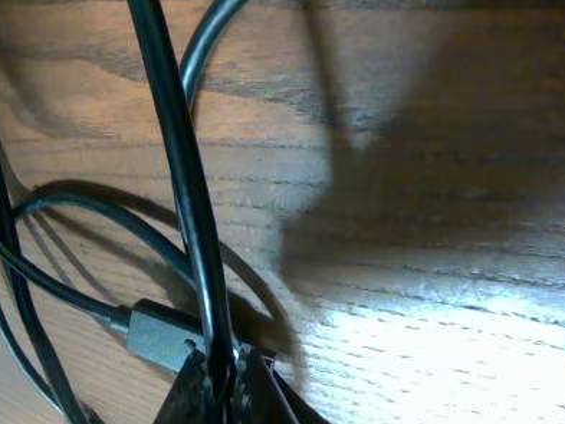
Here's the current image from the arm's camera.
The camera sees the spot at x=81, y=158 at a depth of 13cm.
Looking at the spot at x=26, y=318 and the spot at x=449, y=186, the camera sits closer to the spot at x=449, y=186.
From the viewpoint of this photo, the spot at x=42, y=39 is 11cm away.
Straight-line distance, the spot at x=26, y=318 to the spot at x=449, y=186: 15cm.
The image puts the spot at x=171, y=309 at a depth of 13cm.
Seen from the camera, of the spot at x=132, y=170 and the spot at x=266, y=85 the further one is the spot at x=132, y=170.
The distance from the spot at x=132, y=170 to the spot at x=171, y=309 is 4cm.
